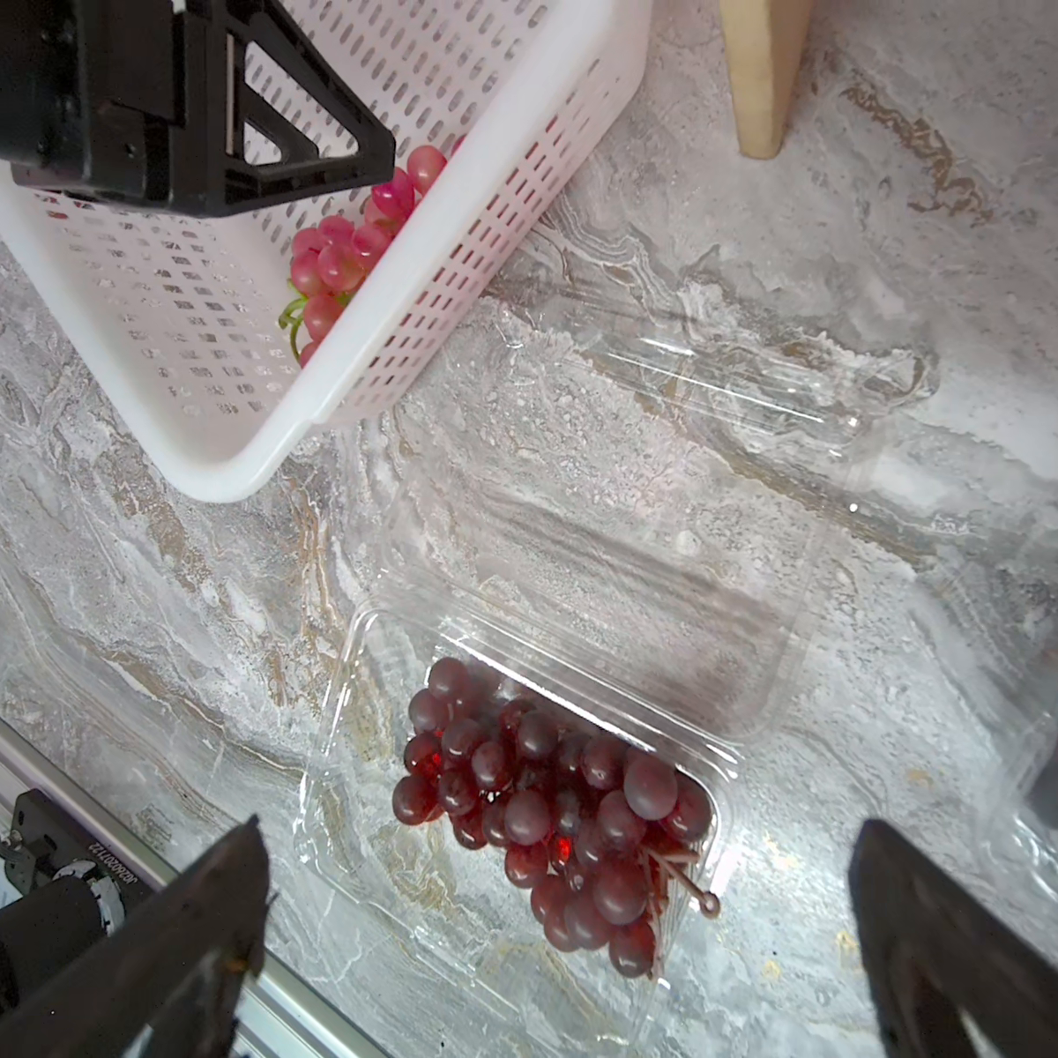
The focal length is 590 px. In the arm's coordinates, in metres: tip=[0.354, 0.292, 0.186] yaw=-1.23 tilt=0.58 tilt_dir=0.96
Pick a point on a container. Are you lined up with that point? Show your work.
Container: pixel (522, 75)
Spot straight below the gripper: (694, 644)
Error right in the picture ≈ -0.033 m
Error up in the picture ≈ 0.164 m
Picture right, in the arm's axes = (cos(yaw), sin(yaw)) = (cos(-1.23), sin(-1.23)) = (0.334, -0.942)
Picture up, in the arm's axes = (-sin(yaw), cos(yaw)) = (0.942, 0.334)
Move = error right × picture right + error up × picture up = -0.033 × (0.334, -0.942) + 0.164 × (0.942, 0.334) = (0.143, 0.086) m
Target = tip + move = (0.354, 0.292) + (0.143, 0.086) = (0.497, 0.378) m
Length of the move = √(0.143² + 0.086²) = 0.167 m
Lined up (within 0.02 m)? 0.167 ≥ 0.02, so no
